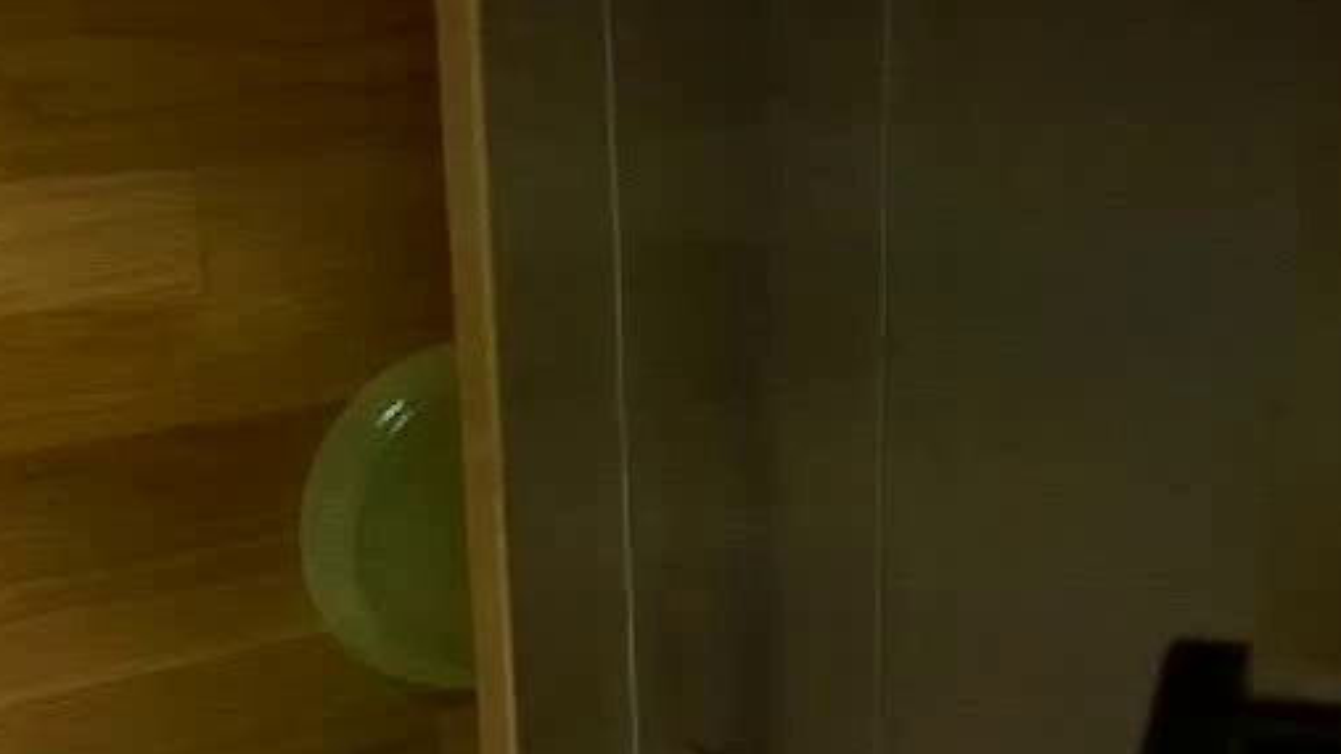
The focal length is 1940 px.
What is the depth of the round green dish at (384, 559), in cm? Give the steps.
Actual size ≈ 14.6 cm
Edge pixels: (374, 380), (390, 676)
Size in pixels = sqrt((390 - 374)^2 + (676 - 380)^2) = 296 px
Distance from the camera = focal length * actual size / size in pixels = 1940 * 14.6 / 296 = 95.7 cm
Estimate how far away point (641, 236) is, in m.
0.56
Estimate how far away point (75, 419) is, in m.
0.83
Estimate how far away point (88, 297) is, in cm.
82.1
